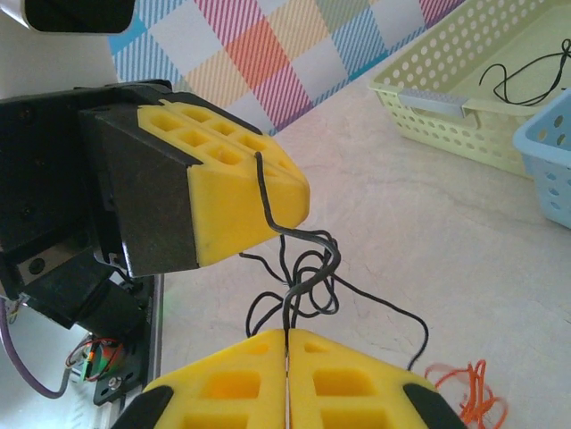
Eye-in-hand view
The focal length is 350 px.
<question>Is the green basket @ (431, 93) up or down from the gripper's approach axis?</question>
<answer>up</answer>
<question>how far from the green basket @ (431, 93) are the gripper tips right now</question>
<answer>299 millimeters</answer>
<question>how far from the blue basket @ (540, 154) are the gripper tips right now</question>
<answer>209 millimeters</answer>
